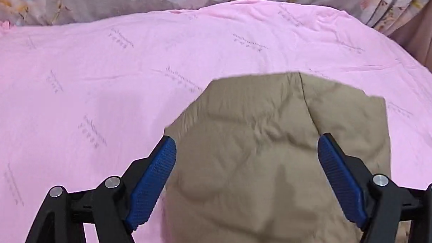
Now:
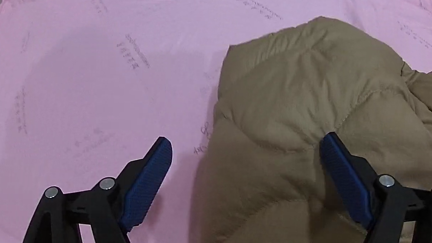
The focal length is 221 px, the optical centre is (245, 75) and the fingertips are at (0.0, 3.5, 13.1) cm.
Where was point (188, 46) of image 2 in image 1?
[132, 125]
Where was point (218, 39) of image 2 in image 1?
[154, 117]
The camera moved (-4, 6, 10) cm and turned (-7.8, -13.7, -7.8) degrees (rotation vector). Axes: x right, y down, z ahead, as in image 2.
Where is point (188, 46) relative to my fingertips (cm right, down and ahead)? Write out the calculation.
Same point in image 1: (132, 125)
Lens distortion: too large to triangulate
Depth ~ 32.1 cm
Right of the camera ~ -8.5 cm
Down from the camera ~ -4.4 cm
From the fingertips = (right, down, depth) - fingertips = (-8.5, -4.4, 32.1) - (0.0, 3.5, 13.1) = (-8.5, -7.9, 19.0) cm
Between the fingers? no
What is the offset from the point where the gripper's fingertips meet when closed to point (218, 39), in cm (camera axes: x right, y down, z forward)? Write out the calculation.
Same point in image 1: (154, 117)
Lens distortion: too large to triangulate
Depth ~ 33.1 cm
Right of the camera = (x - centre x) * depth / focal length = (218 - 245) * 33.1 / 221 = -4.0 cm
Down from the camera = (y - centre y) * depth / focal length = (39 - 75) * 33.1 / 221 = -5.4 cm
From the fingertips = (right, down, depth) - fingertips = (-4.0, -5.4, 33.1) - (0.0, 3.5, 13.1) = (-4.0, -8.9, 20.0) cm
Between the fingers? no
